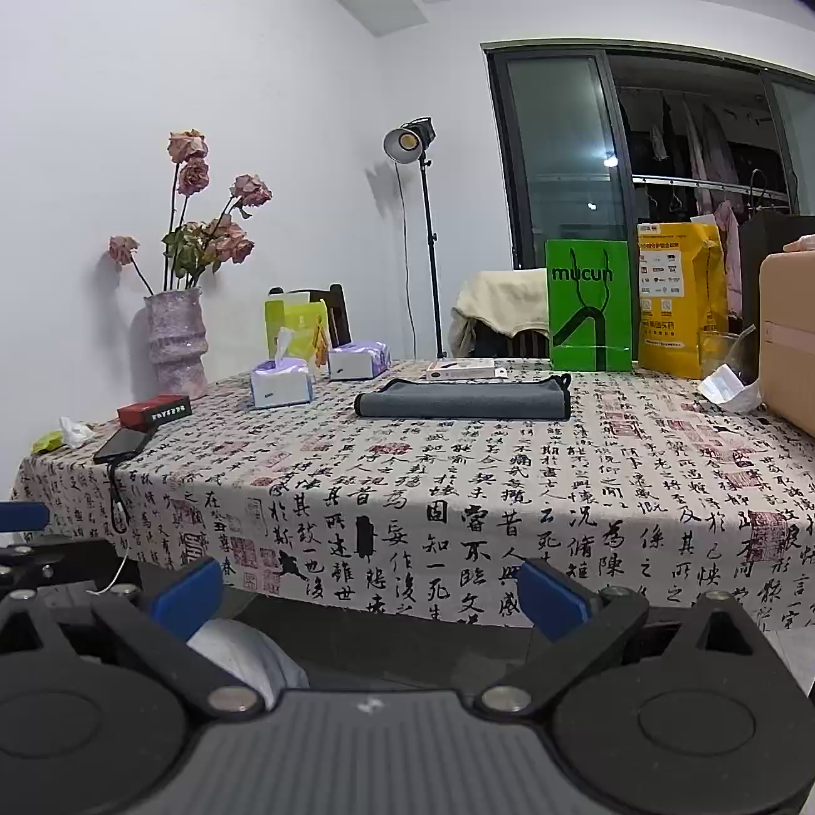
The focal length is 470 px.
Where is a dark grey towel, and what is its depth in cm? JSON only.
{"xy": [400, 400], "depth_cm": 62.7}
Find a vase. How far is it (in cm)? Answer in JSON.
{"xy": [177, 335], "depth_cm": 87.8}
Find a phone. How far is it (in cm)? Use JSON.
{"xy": [125, 445], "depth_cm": 61.4}
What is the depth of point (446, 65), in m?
1.811
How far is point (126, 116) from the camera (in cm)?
74.4
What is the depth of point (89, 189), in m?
0.716
